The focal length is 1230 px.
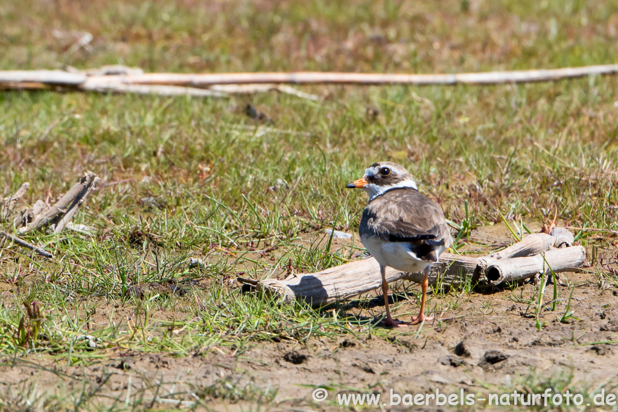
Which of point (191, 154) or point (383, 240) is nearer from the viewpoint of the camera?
point (383, 240)

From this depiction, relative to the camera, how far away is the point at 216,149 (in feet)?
46.0

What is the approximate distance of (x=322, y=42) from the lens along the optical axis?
21484 millimetres

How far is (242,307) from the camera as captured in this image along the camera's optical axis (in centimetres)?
823

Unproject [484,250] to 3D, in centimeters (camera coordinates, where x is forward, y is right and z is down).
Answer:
(1068, 152, 38)

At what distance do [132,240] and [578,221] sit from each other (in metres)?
3.97

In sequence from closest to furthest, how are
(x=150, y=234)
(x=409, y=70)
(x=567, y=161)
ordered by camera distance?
(x=150, y=234), (x=567, y=161), (x=409, y=70)

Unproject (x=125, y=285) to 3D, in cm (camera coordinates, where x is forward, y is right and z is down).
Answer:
(897, -133, 58)

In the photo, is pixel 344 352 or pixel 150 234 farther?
pixel 150 234

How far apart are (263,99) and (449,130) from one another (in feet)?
11.3

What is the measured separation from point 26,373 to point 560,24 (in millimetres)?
16919

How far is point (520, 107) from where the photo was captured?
16.3 metres

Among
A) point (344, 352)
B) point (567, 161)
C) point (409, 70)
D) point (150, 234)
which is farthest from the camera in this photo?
point (409, 70)

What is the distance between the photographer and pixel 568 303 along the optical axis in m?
8.22

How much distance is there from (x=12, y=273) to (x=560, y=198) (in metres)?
5.11

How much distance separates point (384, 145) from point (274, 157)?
143 centimetres

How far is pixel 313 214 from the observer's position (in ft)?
37.1

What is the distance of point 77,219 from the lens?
11.3 metres

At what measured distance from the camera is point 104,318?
844 cm

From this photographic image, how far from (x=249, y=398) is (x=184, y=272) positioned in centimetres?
302

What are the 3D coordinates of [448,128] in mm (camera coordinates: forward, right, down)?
(15039, 1702, -941)

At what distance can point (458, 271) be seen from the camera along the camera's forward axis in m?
9.08

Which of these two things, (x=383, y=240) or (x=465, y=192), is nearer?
(x=383, y=240)
